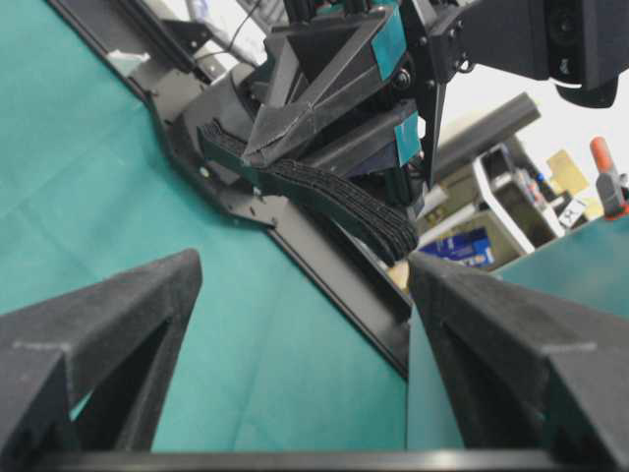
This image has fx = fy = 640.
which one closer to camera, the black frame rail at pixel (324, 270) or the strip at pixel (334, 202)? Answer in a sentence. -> Out of the black frame rail at pixel (324, 270) and the strip at pixel (334, 202), closest to the camera is the strip.
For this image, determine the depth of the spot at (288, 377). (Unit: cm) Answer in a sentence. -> Along the camera's viewing axis, the spot at (288, 377) is 63.0 centimetres out.
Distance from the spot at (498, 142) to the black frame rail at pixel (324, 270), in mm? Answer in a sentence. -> In the real scene, the black frame rail at pixel (324, 270) and the spot at (498, 142) are separated by 2399 millimetres, point to point.
